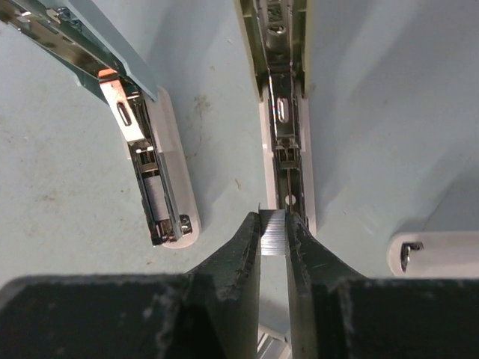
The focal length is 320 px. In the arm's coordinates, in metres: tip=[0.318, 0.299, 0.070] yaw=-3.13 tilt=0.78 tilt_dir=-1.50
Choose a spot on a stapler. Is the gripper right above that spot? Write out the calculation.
Stapler: at (65, 25)
Spot straight below the gripper: (277, 204)
Error right in the picture ≈ -0.077 m
Error up in the picture ≈ 0.081 m
Picture right, in the arm's axes = (cos(yaw), sin(yaw)) = (cos(-3.13), sin(-3.13)) = (-1.000, -0.012)
Picture up, in the arm's axes = (-sin(yaw), cos(yaw)) = (0.012, -1.000)
Move = error right × picture right + error up × picture up = -0.077 × (-1.000, -0.012) + 0.081 × (0.012, -1.000) = (0.078, -0.080) m
Target = tip + move = (0.318, 0.299) + (0.078, -0.080) = (0.396, 0.219) m
Length of the move = √(0.078² + (-0.080)²) = 0.112 m
Lined up (within 0.02 m)? 0.112 ≥ 0.02, so no
